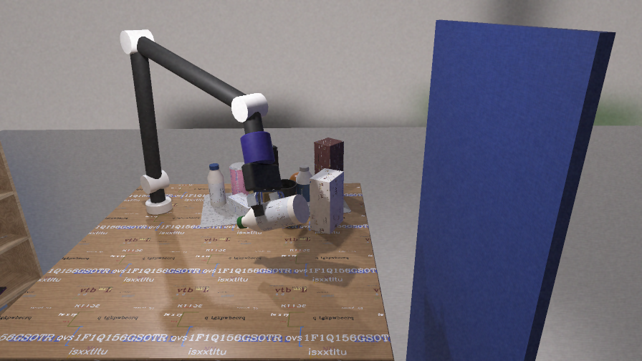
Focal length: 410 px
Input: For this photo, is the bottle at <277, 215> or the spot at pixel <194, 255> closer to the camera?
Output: the bottle at <277, 215>
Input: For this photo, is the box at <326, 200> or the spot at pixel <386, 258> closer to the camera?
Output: the box at <326, 200>
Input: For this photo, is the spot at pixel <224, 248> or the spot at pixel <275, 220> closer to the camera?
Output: the spot at pixel <275, 220>
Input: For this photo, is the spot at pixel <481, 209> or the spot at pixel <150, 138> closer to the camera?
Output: the spot at pixel <481, 209>
